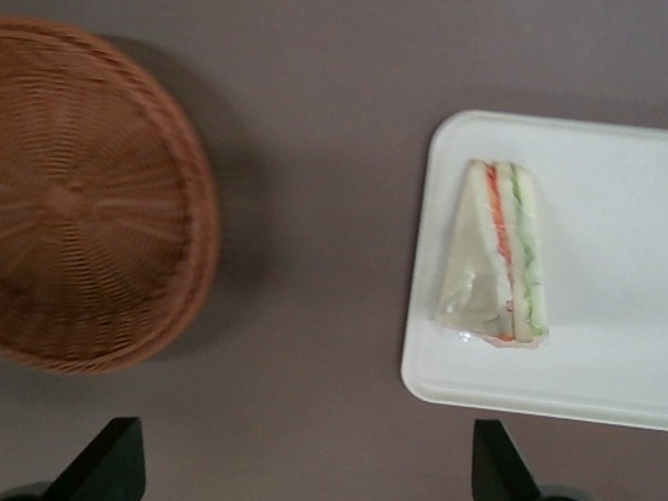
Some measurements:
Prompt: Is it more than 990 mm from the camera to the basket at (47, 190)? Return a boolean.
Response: False

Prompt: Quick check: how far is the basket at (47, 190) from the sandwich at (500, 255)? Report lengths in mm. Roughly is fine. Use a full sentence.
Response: The Euclidean distance from the basket at (47, 190) to the sandwich at (500, 255) measures 391 mm.

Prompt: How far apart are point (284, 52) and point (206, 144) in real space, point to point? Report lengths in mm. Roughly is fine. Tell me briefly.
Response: Straight-line distance, point (284, 52) to point (206, 144): 100 mm.

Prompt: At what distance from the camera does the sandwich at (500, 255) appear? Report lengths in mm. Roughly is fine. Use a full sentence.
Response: The range from the camera to the sandwich at (500, 255) is 456 mm.

